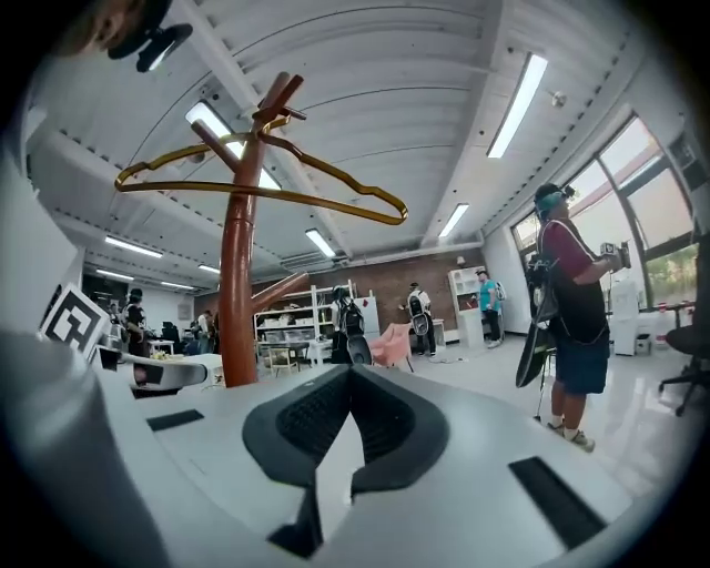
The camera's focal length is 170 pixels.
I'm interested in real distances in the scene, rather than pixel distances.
Calculate the distance from the point at (279, 322) to the point at (297, 302).
2.6 feet.
Depth check: which is nearer the camera, the point at (297, 302) or the point at (428, 191)?
The point at (428, 191).
Compute the depth of the point at (429, 245) in camera coordinates.
14.4 feet.
Estimate how far from the lens the point at (315, 332) is.
13.8 feet.
Measure how far the point at (428, 191) and the point at (315, 332) are from each other.
13.2 feet.
How far does the point at (477, 224) lie from the point of view of this shot?
12.2 feet.
In terms of depth, which comes first from the camera: the point at (279, 322) or the point at (426, 148)?
The point at (426, 148).
